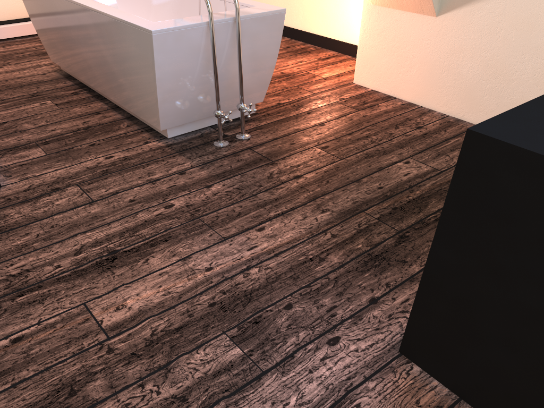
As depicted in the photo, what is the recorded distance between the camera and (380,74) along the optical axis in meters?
3.35

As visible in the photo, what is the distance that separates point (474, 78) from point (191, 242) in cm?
201

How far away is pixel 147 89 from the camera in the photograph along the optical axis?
8.12 ft

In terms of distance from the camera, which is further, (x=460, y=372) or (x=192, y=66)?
(x=192, y=66)

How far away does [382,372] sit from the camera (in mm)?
1437

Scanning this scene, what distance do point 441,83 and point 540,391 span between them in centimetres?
232

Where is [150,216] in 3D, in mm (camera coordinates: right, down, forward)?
(-544, -28, 2099)

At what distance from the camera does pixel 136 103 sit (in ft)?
8.90

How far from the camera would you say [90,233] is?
6.55 feet

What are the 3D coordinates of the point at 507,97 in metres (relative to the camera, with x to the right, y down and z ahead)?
(1.36, -0.72, 2.71)

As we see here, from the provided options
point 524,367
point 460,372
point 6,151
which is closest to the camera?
point 524,367

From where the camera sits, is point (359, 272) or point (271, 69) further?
point (271, 69)

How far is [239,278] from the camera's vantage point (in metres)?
1.77

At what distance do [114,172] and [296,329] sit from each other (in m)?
1.38

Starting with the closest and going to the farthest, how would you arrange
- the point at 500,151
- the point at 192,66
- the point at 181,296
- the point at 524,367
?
the point at 500,151, the point at 524,367, the point at 181,296, the point at 192,66

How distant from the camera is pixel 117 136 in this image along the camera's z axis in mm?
2789

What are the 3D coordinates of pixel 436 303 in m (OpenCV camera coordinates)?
(0.44, 0.21, 1.26)

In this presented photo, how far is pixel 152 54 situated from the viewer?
2.24 m

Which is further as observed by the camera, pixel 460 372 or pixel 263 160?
pixel 263 160

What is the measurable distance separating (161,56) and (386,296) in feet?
5.03

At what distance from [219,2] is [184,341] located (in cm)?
217

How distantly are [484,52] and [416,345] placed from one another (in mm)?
2039

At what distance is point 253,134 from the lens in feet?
9.24
